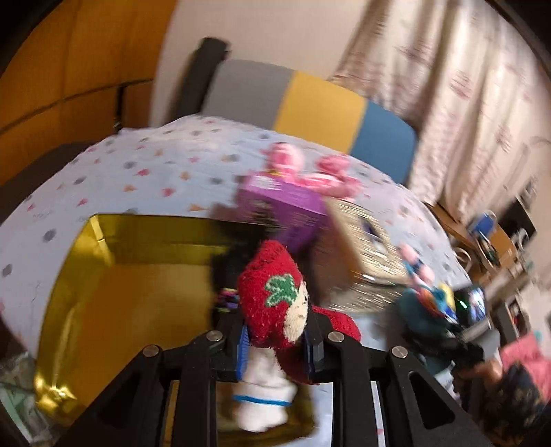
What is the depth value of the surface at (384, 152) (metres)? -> around 0.889 m
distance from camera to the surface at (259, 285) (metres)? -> around 0.091 m
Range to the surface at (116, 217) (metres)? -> around 0.238 m
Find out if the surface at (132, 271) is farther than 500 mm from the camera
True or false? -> false
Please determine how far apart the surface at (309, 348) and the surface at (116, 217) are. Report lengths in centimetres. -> around 29.8 cm
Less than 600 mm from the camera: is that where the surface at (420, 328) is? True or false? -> true
